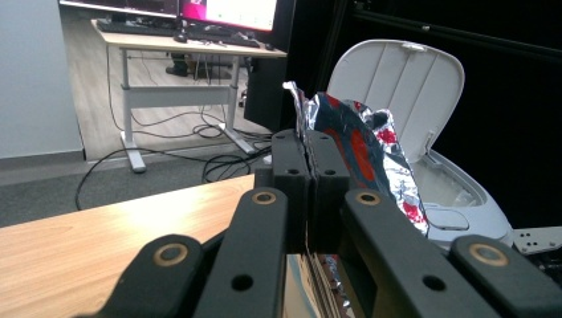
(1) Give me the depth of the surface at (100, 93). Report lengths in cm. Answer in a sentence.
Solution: The distance between the lens and the surface at (100, 93) is 251.8 cm.
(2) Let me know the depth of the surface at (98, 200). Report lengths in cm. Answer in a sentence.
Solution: The estimated depth of the surface at (98, 200) from the camera is 142.3 cm.
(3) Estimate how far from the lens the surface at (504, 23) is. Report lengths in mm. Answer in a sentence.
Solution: The depth of the surface at (504, 23) is 981 mm.
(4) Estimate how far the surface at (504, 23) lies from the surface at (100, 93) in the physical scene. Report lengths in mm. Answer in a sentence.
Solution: Going straight from the surface at (100, 93) to the surface at (504, 23) covers 2820 mm.
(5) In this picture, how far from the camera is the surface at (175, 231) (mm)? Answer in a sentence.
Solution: From the viewpoint of this photo, the surface at (175, 231) is 507 mm away.
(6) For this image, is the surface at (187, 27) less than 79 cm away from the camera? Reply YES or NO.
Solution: NO
